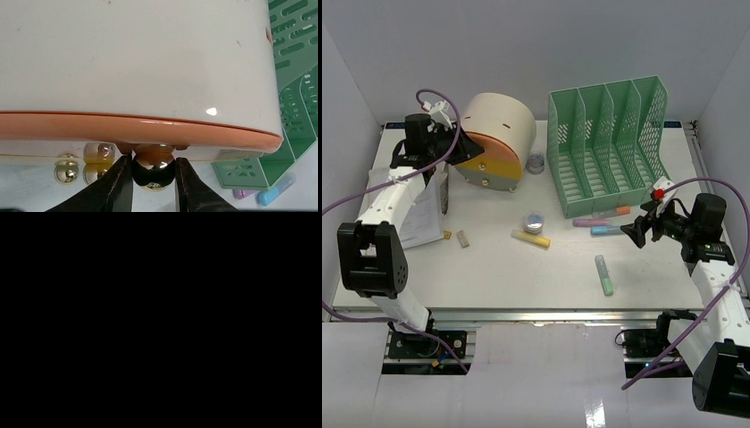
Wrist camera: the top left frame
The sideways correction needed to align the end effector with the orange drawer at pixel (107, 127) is 1.4 centimetres to the left.
